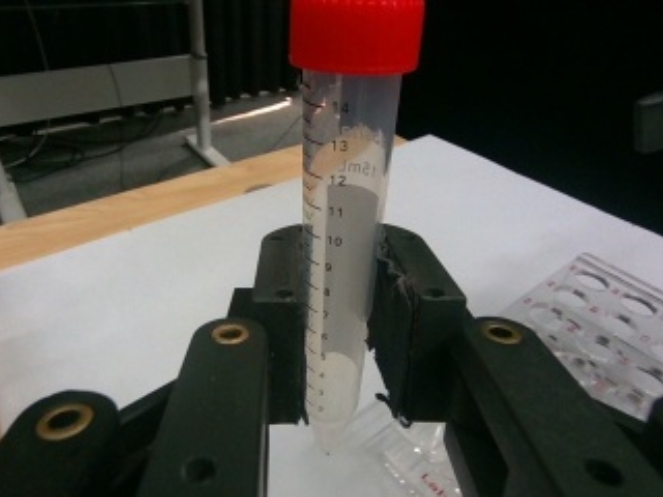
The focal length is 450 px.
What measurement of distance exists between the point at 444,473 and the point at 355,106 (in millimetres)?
221

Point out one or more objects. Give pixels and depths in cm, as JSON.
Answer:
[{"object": "red-capped tube", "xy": [344, 237], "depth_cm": 7.9}]

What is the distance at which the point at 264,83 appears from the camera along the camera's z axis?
2405 mm

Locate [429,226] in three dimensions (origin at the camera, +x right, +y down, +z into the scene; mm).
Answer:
(89, -20, 421)

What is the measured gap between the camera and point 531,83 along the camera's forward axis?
0.958 m

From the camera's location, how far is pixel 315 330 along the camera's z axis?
0.302ft

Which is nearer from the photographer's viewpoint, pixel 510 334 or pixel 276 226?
pixel 510 334

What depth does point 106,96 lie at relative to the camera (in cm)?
153.7

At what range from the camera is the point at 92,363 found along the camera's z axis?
259mm

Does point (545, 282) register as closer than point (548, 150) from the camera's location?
Yes

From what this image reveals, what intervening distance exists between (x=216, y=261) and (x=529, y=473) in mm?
318

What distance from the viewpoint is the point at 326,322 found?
0.091 m

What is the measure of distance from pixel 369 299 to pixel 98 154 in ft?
6.453

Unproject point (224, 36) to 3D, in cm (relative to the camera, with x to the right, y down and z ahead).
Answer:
(-51.4, -102.0, 212.2)

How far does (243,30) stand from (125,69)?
0.836m

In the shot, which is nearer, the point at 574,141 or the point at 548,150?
the point at 574,141

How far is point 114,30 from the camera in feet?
5.639

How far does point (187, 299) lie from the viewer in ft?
1.021
